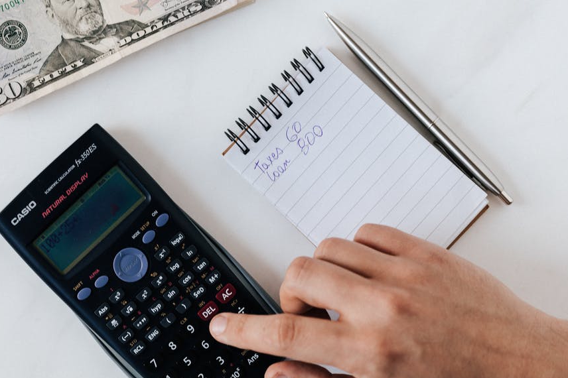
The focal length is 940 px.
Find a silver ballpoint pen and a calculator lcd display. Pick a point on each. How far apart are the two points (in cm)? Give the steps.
Silver ballpoint pen: pixel (423, 115), depth ~ 50.4 cm
Calculator lcd display: pixel (89, 220), depth ~ 49.4 cm
Difference in the image plane ~ 18.7 cm
Depth difference = 50.4 - 49.4 = 1.0 cm
Total distance = sqrt(difference in the image plane**2 + depth difference**2) = sqrt(18.7**2 + 1.0**2) = 18.7 cm
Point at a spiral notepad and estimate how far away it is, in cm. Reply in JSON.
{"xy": [348, 158], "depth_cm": 50.6}
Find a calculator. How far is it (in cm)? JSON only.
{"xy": [139, 274], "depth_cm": 49.4}
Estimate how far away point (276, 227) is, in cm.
51.3
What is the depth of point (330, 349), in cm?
43.0
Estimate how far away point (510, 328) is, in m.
0.460
